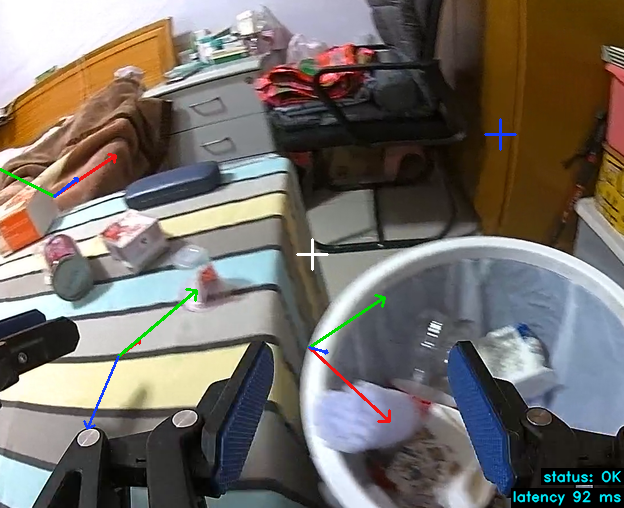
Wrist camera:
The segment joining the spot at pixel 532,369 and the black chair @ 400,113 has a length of 70 centimetres.
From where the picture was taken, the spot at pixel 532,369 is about 22 centimetres away.
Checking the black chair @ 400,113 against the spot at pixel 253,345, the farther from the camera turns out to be the black chair @ 400,113.
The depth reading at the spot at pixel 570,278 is 21 centimetres.
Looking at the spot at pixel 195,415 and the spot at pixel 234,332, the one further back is the spot at pixel 234,332.
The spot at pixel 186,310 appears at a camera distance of 27 centimetres.
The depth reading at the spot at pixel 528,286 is 25 centimetres.
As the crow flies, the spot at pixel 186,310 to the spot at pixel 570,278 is 31 centimetres.
